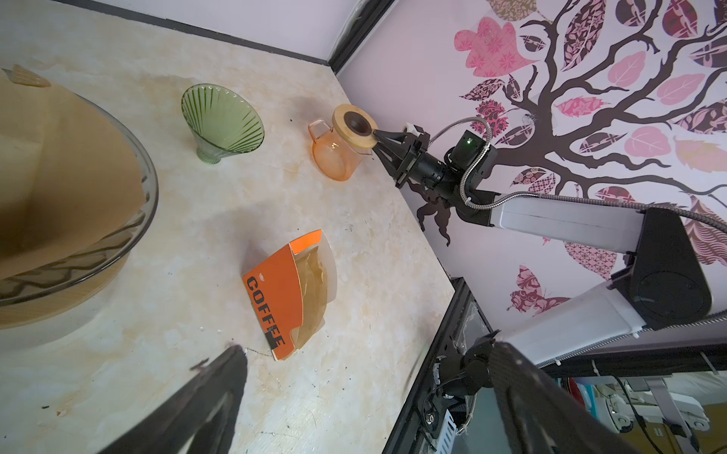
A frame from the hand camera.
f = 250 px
<question>Horizontal centring check: should the brown paper coffee filter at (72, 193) move left or right, with the camera held still?</question>
<answer>right</answer>
<question>Toward which side of the photo does the orange filter box at (291, 282) have to be moved to sit in line with the gripper?</question>
<answer>right</answer>
<question>Going by the picture alone, is the brown paper coffee filter up or down from the orange filter box at (291, 282)? One word.</question>
<answer>up</answer>
<question>In camera depth, does carrying the orange filter box at (291, 282) to the brown paper coffee filter take it farther from the lens or closer to the lens?</question>
<answer>closer</answer>
